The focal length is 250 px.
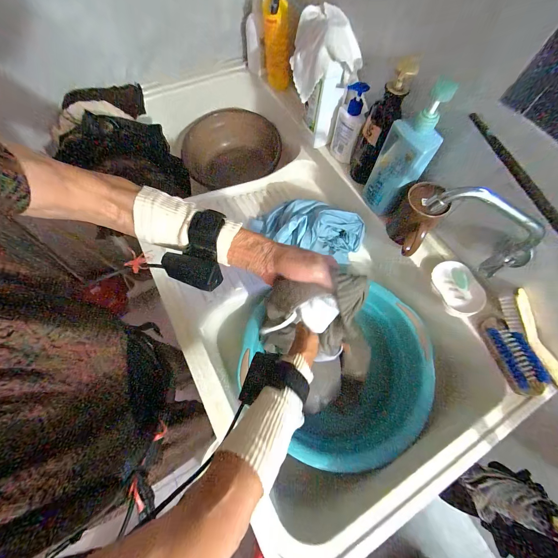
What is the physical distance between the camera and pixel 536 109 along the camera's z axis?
342mm

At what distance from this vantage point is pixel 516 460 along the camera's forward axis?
602 mm

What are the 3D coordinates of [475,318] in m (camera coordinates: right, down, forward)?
(0.389, 0.079, 0.489)

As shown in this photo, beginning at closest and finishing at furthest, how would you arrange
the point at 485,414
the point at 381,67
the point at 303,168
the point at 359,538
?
the point at 359,538
the point at 485,414
the point at 381,67
the point at 303,168

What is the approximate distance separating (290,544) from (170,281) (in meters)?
0.47

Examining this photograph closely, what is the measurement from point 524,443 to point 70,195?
102.1 cm

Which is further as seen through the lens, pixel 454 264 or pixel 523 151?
pixel 454 264

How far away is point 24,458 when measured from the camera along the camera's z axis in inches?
6.88

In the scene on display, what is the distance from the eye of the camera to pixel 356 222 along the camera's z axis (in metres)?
0.60

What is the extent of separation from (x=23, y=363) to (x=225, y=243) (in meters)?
0.20

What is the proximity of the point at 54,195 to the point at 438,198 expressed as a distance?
44.4 centimetres

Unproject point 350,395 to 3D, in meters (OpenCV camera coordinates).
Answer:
(0.156, 0.257, 0.543)

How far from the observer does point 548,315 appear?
0.47 meters

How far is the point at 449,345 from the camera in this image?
51.7 centimetres

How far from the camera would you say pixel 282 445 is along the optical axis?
26.2 cm

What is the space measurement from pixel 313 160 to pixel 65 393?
70.5 cm

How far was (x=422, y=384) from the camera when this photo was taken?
503mm

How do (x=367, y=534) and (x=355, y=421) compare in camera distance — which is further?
(x=355, y=421)

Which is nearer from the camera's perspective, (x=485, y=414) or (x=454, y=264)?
(x=485, y=414)

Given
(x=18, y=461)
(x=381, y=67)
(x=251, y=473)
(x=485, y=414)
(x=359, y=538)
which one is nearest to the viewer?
(x=18, y=461)

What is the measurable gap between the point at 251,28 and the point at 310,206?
0.52 m

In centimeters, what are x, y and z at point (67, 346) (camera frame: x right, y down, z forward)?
(-19.6, 6.2, 23.0)

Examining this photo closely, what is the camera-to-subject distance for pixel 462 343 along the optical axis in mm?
502
